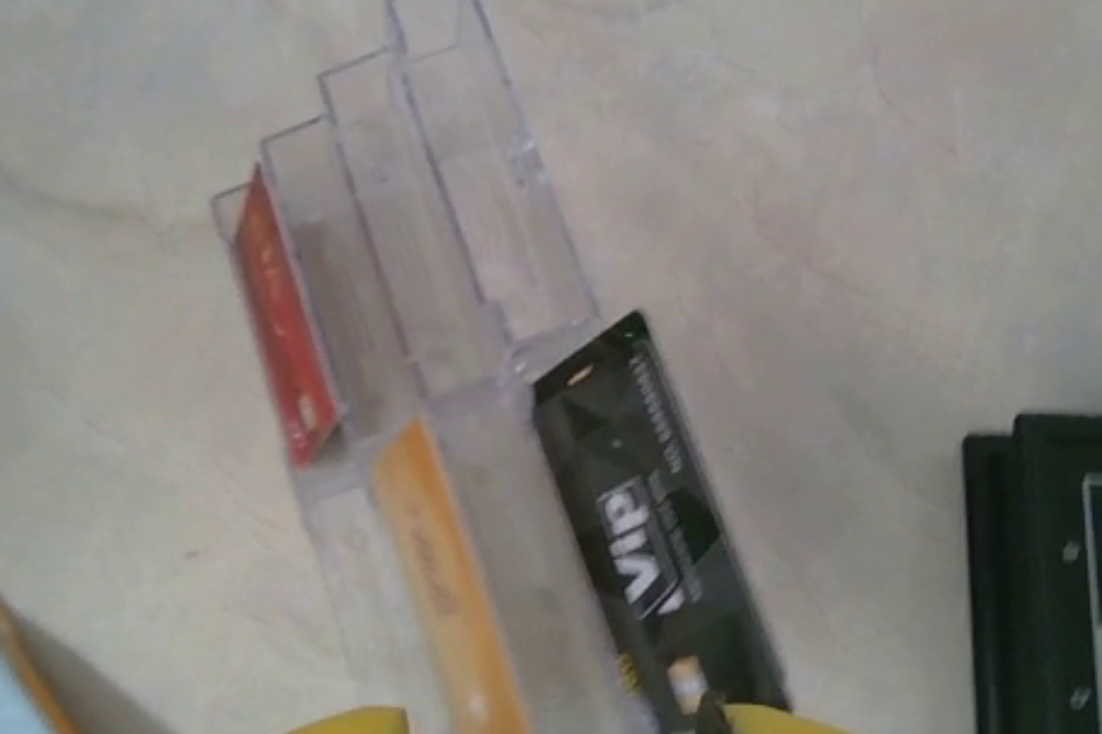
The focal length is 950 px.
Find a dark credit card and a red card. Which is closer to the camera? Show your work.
Dark credit card: at (652, 517), depth ≈ 21.5 cm
Red card: at (284, 323), depth ≈ 29.8 cm
Depths: 21.5 < 29.8
Answer: dark credit card
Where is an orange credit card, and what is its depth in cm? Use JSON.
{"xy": [454, 589], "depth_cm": 25.3}
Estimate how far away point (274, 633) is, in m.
0.31
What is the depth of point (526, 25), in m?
0.35
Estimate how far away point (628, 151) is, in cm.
33.7
